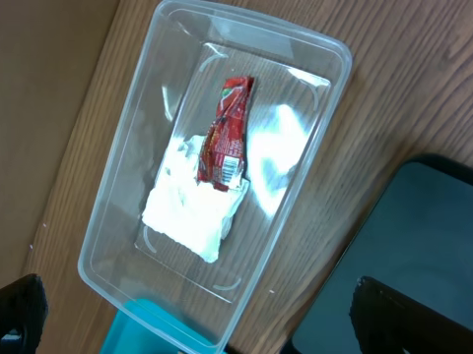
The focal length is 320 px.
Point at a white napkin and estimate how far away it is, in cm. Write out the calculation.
Position in the image: (190, 209)
Edges: (158, 179), (235, 212)
Apparent size = √((235 - 158)² + (212 - 179)²) = 84 px
Real size ≈ 11.0 cm
Distance = focal length · real size / apparent size = 320 · 11.0 / 84 = 41.9 cm
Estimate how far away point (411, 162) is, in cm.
31.6
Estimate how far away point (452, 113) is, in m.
0.302
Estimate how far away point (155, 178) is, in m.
0.424
